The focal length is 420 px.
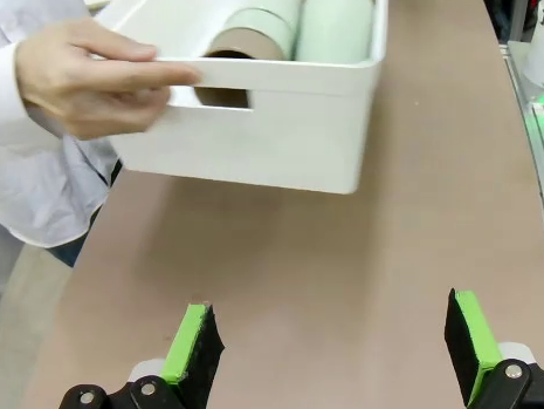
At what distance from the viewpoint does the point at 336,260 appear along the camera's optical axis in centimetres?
48.1

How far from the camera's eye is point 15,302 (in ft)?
5.042

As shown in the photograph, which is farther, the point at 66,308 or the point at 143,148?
the point at 66,308

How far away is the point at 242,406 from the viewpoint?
39.8 cm

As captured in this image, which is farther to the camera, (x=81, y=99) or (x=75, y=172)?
(x=75, y=172)

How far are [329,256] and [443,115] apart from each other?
0.955 ft

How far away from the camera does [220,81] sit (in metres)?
0.290

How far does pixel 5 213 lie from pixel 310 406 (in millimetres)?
508

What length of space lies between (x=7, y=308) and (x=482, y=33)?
6.223 ft

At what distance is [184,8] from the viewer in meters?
0.452

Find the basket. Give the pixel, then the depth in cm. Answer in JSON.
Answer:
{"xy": [288, 116], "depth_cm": 30.6}

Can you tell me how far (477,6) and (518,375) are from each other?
36.18 inches

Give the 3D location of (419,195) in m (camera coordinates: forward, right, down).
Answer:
(0.516, 0.186, -0.011)

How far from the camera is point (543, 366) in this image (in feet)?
1.180

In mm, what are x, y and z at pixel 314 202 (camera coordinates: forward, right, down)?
(535, 53, -3)

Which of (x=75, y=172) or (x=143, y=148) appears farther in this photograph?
(x=75, y=172)

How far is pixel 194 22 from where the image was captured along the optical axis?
474 mm

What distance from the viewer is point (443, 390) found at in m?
0.372
